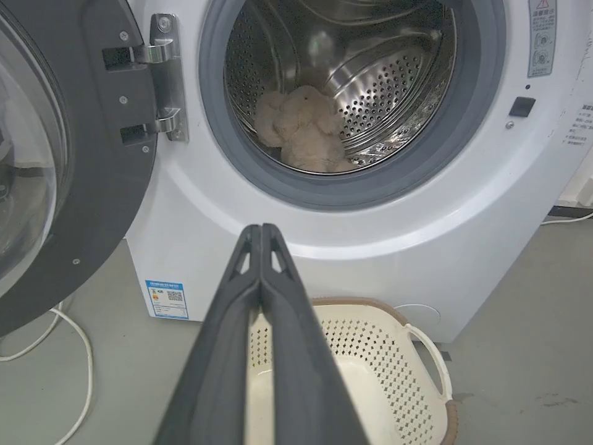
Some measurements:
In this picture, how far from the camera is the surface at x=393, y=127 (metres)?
The camera is 0.724 metres from the surface at x=393, y=127.
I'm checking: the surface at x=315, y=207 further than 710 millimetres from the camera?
nope
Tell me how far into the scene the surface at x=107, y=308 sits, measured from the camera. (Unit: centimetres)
Around 62.3 centimetres.
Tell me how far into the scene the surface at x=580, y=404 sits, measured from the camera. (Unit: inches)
About 22.9 inches from the camera.
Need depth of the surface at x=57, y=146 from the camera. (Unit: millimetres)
It's about 254 millimetres away.
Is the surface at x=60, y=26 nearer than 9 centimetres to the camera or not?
nope
